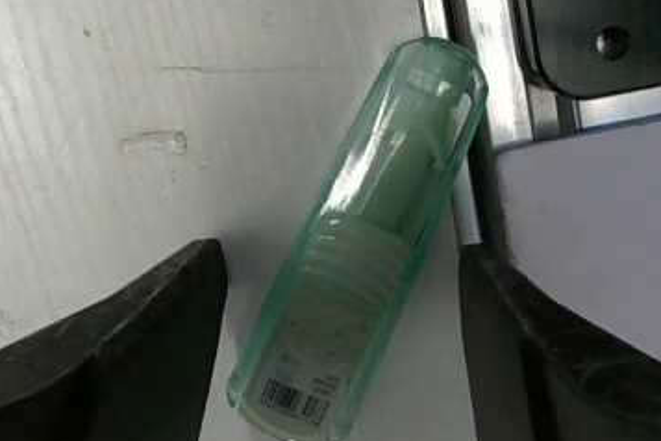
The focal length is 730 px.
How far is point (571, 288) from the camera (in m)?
0.152
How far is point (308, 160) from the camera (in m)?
0.148
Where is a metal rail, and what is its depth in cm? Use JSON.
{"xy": [463, 4], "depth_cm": 14.2}
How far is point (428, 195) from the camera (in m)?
0.139
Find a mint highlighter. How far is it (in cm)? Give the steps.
Position in the image: (350, 243)
Edges: (276, 436), (449, 40)
Apparent size = √((449 − 276)² + (436 − 40)²) = 432 px
True size ≈ 8.5 cm
Depth = focal length × true size ÷ apparent size = 730 × 8.5 ÷ 432 = 14.4 cm
